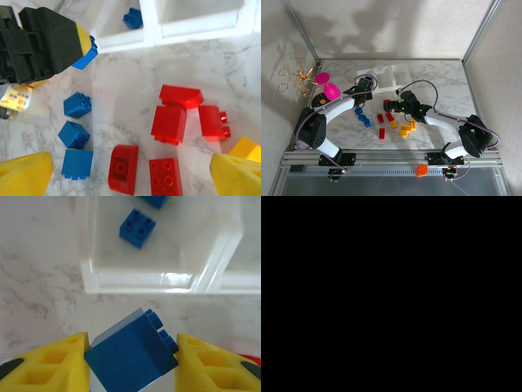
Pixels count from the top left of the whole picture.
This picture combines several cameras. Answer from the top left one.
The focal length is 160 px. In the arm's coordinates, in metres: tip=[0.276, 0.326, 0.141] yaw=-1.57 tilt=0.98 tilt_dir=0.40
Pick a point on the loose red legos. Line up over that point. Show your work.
Loose red legos: at (169, 124)
Where the gripper would land: (184, 168)
Offset right in the image ≈ -0.004 m
Offset up in the image ≈ 0.046 m
Image right, in the arm's axes = (cos(yaw), sin(yaw)) = (cos(-1.57), sin(-1.57)) = (0.001, -1.000)
Image up, in the arm's axes = (-sin(yaw), cos(yaw)) = (1.000, 0.001)
Move = offset right × image right + offset up × image up = -0.004 × (0.001, -1.000) + 0.046 × (1.000, 0.001) = (0.046, 0.004) m
New position = tip + move = (0.276, 0.326) + (0.046, 0.004) = (0.322, 0.330) m
Length of the move = √(0.046² + 0.004²) = 0.046 m
Lined up already (within 0.02 m)? 0.046 ≥ 0.02, so no
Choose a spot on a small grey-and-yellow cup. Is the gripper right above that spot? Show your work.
Small grey-and-yellow cup: at (16, 102)
Where the gripper would land: (184, 168)
Offset right in the image ≈ -0.388 m
Offset up in the image ≈ 0.158 m
Image right, in the arm's axes = (cos(yaw), sin(yaw)) = (cos(-1.57), sin(-1.57)) = (0.001, -1.000)
Image up, in the arm's axes = (-sin(yaw), cos(yaw)) = (1.000, 0.001)
Move = offset right × image right + offset up × image up = -0.388 × (0.001, -1.000) + 0.158 × (1.000, 0.001) = (0.158, 0.388) m
New position = tip + move = (0.276, 0.326) + (0.158, 0.388) = (0.434, 0.714) m
Length of the move = √(0.158² + 0.388²) = 0.419 m
Lined up (within 0.02 m)? 0.419 ≥ 0.02, so no
